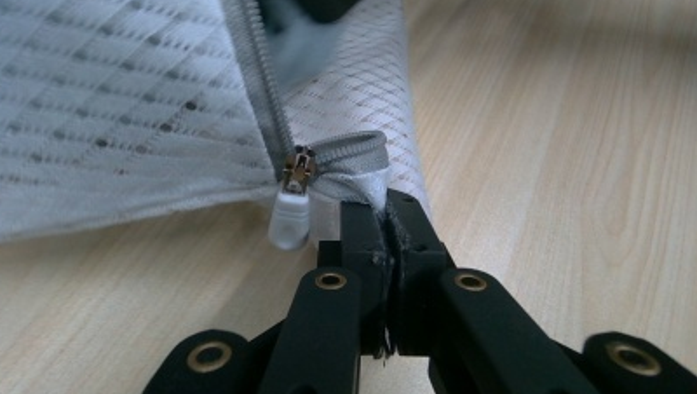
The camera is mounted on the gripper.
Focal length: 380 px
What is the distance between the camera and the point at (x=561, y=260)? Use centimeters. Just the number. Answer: 14.1
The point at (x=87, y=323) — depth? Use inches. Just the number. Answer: 4.0
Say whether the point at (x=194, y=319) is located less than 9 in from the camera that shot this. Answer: yep
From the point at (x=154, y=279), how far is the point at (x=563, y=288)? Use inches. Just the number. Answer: 5.4
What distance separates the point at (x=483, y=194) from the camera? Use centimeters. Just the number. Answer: 14.7
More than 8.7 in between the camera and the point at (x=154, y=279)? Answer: nope
